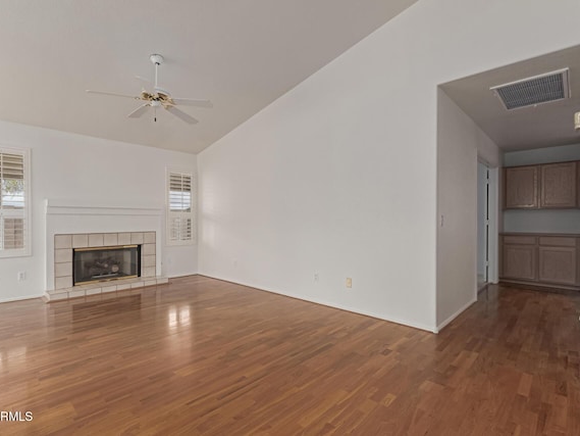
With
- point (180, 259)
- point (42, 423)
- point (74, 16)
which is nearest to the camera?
point (42, 423)

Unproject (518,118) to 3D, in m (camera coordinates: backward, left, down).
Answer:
(-4.40, -3.12, -1.35)

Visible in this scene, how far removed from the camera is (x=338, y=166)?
442 centimetres

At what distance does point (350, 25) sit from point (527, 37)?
6.00 ft

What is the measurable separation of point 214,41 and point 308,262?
3.18 meters

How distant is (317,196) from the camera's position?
4704 millimetres

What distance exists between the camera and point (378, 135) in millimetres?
3999

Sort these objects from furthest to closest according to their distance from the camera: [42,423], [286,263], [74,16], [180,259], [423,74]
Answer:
[180,259], [286,263], [423,74], [74,16], [42,423]

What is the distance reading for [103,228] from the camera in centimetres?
563

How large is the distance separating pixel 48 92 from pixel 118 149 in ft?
5.80

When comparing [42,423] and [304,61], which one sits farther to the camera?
[304,61]

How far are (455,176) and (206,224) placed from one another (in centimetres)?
485

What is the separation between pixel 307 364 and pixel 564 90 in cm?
385

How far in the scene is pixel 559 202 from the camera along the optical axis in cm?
559

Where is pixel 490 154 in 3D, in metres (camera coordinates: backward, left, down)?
(-5.48, -3.42, -1.08)

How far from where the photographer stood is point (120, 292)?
544 centimetres

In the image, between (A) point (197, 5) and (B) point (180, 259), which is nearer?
(A) point (197, 5)

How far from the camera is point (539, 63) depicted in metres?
2.95

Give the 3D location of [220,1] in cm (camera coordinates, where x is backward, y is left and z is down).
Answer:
(-319, 69, -216)

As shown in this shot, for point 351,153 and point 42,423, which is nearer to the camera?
point 42,423

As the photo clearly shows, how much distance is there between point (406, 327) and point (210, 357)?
7.23 ft

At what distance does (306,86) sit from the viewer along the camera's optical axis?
4866 mm

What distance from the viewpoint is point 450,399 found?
2.24 m
